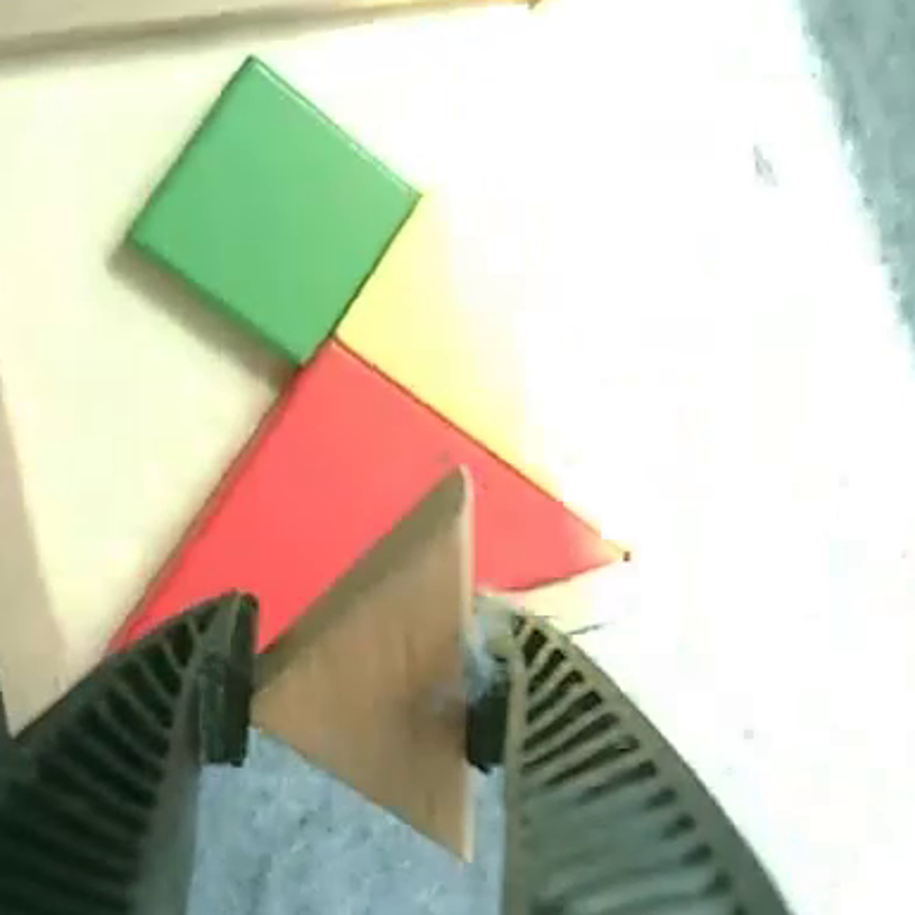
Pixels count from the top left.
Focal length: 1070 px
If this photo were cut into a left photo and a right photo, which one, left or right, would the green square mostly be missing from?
right
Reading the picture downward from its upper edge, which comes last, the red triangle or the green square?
the red triangle
